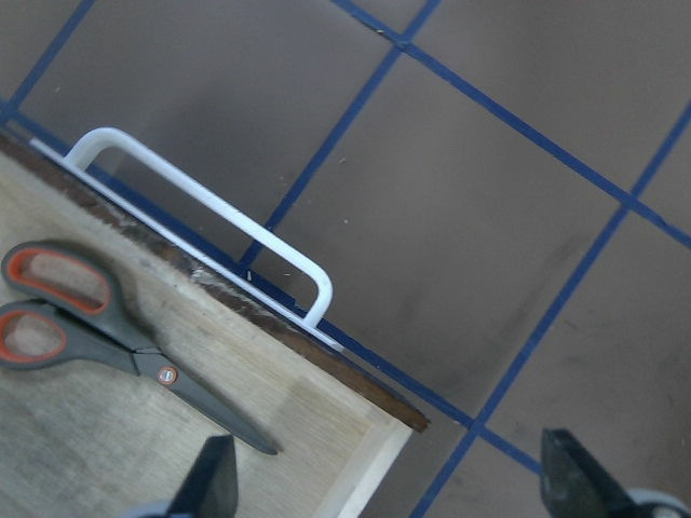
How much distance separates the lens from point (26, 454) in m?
0.294

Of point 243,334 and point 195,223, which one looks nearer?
point 243,334

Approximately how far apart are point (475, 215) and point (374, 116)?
0.399 feet

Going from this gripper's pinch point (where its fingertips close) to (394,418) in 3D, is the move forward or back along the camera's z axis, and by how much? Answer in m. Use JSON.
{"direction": "forward", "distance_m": 0.101}

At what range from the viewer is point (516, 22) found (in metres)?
0.432

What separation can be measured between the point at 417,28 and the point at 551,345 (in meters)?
0.296

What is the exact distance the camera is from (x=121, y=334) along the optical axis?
294 millimetres

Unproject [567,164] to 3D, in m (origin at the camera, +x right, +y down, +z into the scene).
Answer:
(0.191, -0.083, 0.433)

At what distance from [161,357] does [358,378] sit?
12.7 centimetres

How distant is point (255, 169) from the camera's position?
0.427 meters

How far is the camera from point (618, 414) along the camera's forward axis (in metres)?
0.432

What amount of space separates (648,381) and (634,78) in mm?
264

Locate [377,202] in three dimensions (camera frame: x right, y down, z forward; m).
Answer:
(0.026, -0.050, 0.429)

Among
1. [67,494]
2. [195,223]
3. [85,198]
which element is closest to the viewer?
[85,198]

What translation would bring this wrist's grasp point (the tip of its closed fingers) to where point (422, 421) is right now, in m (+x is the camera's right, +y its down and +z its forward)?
(0.025, 0.021, 0.087)

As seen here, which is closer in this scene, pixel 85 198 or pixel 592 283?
pixel 85 198

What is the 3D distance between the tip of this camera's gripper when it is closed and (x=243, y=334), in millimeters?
165

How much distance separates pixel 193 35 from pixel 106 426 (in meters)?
0.319

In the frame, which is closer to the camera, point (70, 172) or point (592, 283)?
point (70, 172)

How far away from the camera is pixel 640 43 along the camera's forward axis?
435 mm

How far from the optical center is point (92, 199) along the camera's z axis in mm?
243

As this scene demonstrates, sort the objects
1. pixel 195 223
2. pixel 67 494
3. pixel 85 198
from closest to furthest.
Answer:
1. pixel 85 198
2. pixel 67 494
3. pixel 195 223

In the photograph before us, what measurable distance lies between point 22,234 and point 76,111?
165 mm

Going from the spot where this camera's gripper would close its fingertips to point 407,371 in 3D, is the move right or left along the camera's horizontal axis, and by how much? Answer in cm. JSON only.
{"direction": "right", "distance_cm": 4.0}

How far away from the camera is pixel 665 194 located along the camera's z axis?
43.4 cm

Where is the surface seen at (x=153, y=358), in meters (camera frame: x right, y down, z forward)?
(-0.115, 0.058, 0.298)

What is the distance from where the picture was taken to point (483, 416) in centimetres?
43.0
